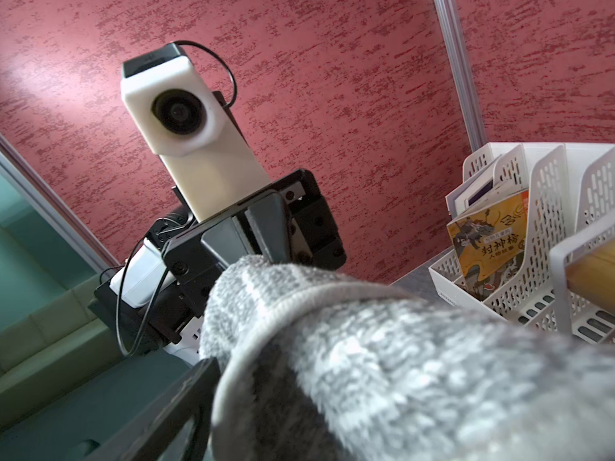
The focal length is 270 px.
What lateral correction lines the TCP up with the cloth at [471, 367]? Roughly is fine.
Maybe 20 mm right.
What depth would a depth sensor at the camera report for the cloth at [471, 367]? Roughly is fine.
42 mm.
